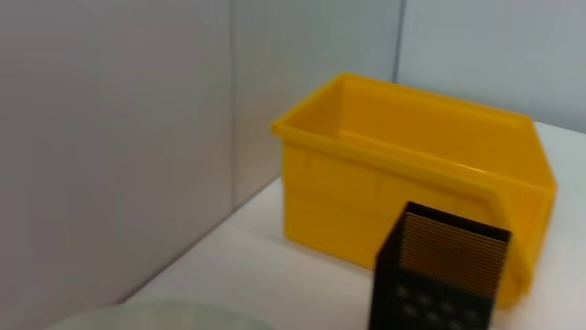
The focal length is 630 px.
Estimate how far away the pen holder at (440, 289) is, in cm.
35.6
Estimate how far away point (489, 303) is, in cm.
35.8
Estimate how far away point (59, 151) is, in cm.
39.5
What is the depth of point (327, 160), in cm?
50.2
